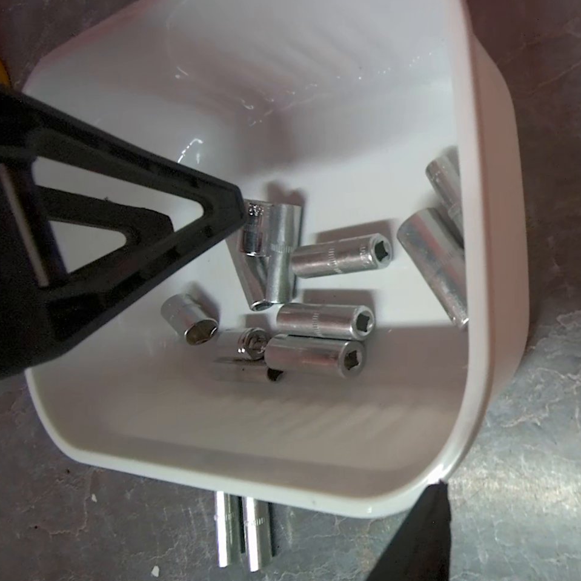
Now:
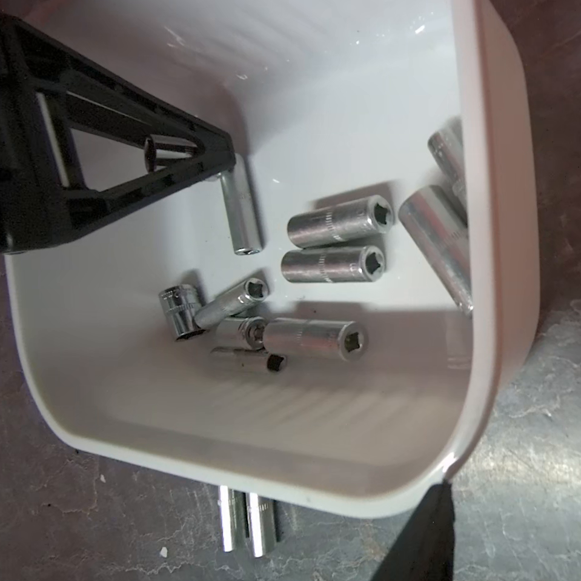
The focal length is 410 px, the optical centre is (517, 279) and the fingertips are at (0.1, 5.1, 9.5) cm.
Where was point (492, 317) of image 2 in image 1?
[485, 325]
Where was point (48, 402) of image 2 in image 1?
[51, 417]
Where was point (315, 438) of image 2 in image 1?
[315, 446]
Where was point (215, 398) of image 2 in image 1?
[216, 413]
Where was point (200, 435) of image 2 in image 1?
[202, 446]
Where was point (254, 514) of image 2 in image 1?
[250, 528]
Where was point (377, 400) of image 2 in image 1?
[375, 412]
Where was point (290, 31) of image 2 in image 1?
[297, 67]
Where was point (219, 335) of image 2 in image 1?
[219, 346]
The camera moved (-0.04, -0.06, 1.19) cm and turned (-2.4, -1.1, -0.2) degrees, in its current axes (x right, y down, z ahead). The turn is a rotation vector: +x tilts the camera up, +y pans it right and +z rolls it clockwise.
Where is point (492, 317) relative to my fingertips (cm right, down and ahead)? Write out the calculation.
Match in image 1: (485, 325)
Lens distortion: small
Without the rotation = (485, 325) rotated by (2.4, 1.1, 0.2) degrees = (493, 308)
Disparity in y = 308 − 317 = -9 px, too small to triangulate
Depth by eye ≈ 9.0 cm
Right of the camera = (x − centre x) × depth ÷ focal length = (492 − 517) × 9.0 ÷ 410 = -0.5 cm
Down from the camera = (y − centre y) × depth ÷ focal length = (317 − 279) × 9.0 ÷ 410 = 0.8 cm
From the fingertips = (right, down, depth) − fingertips = (-0.5, 0.8, 9.0) − (0.1, 5.1, 9.5) = (-0.6, -4.3, -0.5) cm
Between the fingers? no
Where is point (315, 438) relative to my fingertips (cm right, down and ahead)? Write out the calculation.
Match in image 1: (315, 446)
Lens distortion: small
Without the rotation = (315, 446) rotated by (2.4, 1.1, 0.2) degrees = (327, 424)
Disparity in y = 424 − 438 = -14 px
Pixels from centre = 424 − 279 = 145 px
Depth = (focal length × move down − pixels from centre × move ahead) ÷ disparity = (410 × (-0.06) − 145 × 1.19) ÷ (-14) = (-24.6 − 172.55) ÷ (-14) = -197.15 ÷ (-14) = 14.1 cm
Right of the camera ≈ -7.0 cm
Down from the camera ≈ 5.1 cm
From the fingertips = (right, down, depth) − fingertips = (-7.0, 5.1, 14.1) − (0.1, 5.1, 9.5) = (-7.1, 0.0, 4.6) cm
Between the fingers? no
